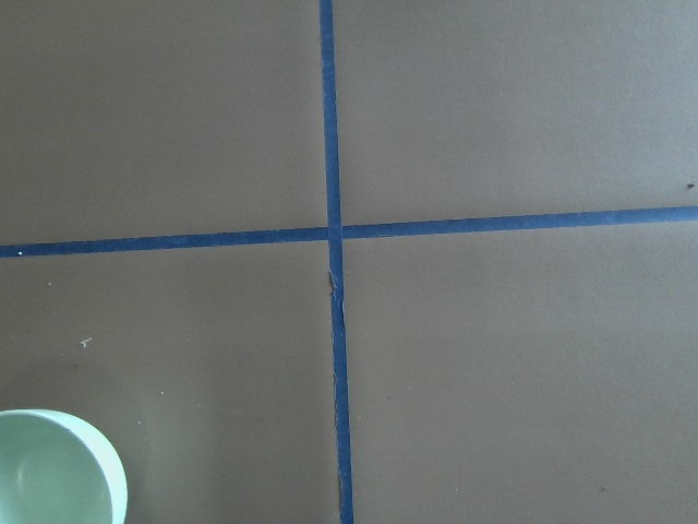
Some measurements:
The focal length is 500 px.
- how far away is the spot at pixel [334, 361] from the camera in this shot
A. 171 cm
B. 81 cm
C. 38 cm
D. 365 cm
- C
- The spot at pixel [334, 361] and the spot at pixel [323, 287]: distance?
A. 2 cm
B. 6 cm
C. 1 cm
D. 3 cm
- B
- Depth estimate for the spot at pixel [456, 147], please.
A. 27 cm
B. 38 cm
C. 19 cm
D. 53 cm
- B
